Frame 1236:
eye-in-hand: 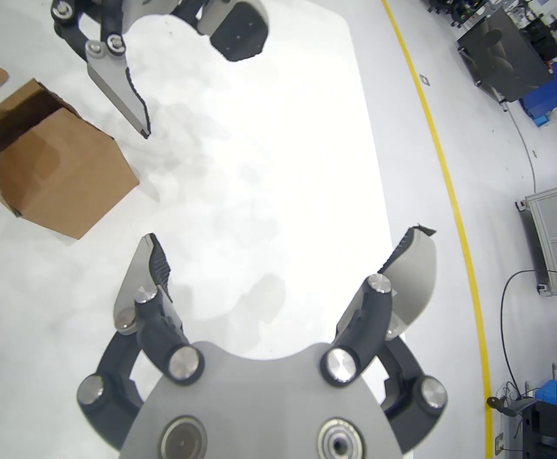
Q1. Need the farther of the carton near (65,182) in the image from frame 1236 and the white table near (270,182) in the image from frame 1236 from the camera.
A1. the white table

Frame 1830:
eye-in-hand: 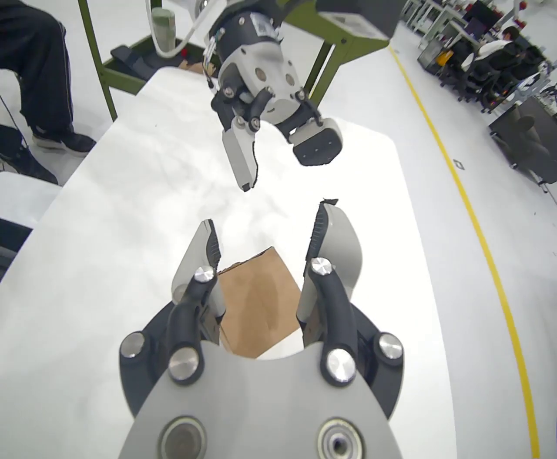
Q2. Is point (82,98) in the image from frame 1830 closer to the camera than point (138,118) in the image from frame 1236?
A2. no

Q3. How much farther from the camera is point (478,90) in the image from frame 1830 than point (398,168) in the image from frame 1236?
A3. 166.9 centimetres

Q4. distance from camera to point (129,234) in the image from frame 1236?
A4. 21.5 centimetres

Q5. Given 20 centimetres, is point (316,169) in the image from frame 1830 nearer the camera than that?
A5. no

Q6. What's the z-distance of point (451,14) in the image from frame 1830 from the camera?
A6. 309.8 centimetres

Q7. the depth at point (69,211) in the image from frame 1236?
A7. 16.2 centimetres

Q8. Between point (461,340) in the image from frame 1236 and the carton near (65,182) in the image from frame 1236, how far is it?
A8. 183.5 centimetres

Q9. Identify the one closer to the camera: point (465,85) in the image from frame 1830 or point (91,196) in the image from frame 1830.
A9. point (91,196) in the image from frame 1830

